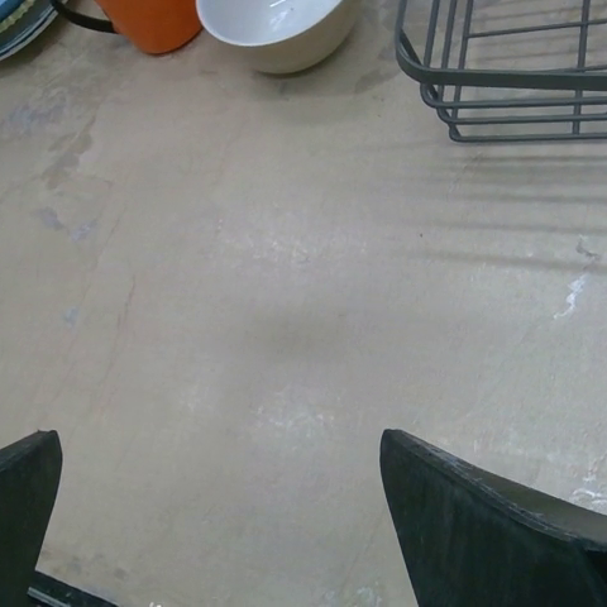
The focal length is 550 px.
<question>The handle located at [94, 24] doesn't move, so does the dish rack located at [555, 79] have to travel farther from the camera or closer to the camera to get to it?</question>
<answer>farther</answer>
<question>Picture the camera frozen in place: which way must the handle located at [94, 24] move to reach the horizontal centre of the image?</question>
<answer>right</answer>
<question>Seen from the wrist camera, is moving the white bowl located at [291, 47] toward the dish rack located at [555, 79] a move to the right or to the left?</question>
<answer>right</answer>
<question>Is the white bowl located at [291, 47] positioned nearer to the camera than the dish rack located at [555, 79], or farther away from it? Answer with closer or farther.</question>
<answer>farther</answer>
